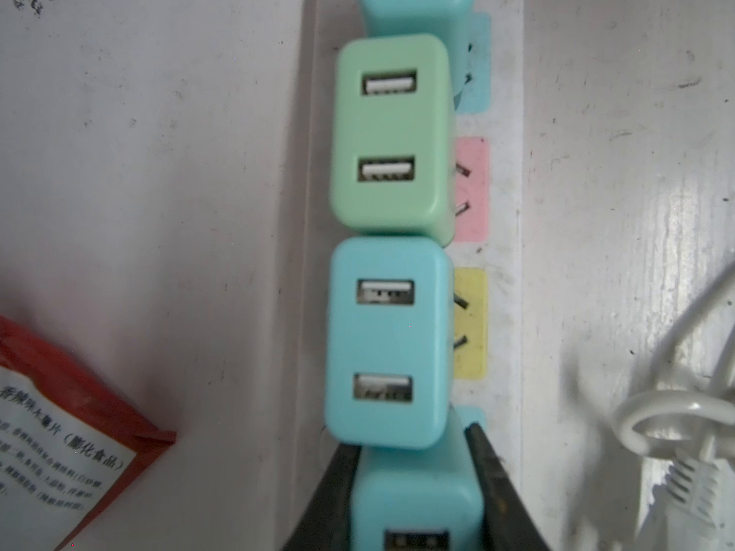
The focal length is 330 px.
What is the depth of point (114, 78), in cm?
17.5
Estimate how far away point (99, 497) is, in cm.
14.5
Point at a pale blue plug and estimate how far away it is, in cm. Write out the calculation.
Position in the image: (416, 502)
Endpoints: (354, 479), (478, 479)
Span in pixels = 478 − 354 = 124 px
True span ≈ 2.4 cm
Distance from the camera = focal length × true span / span in pixels = 330 × 2.4 / 124 = 6.4 cm
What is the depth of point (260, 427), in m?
0.149
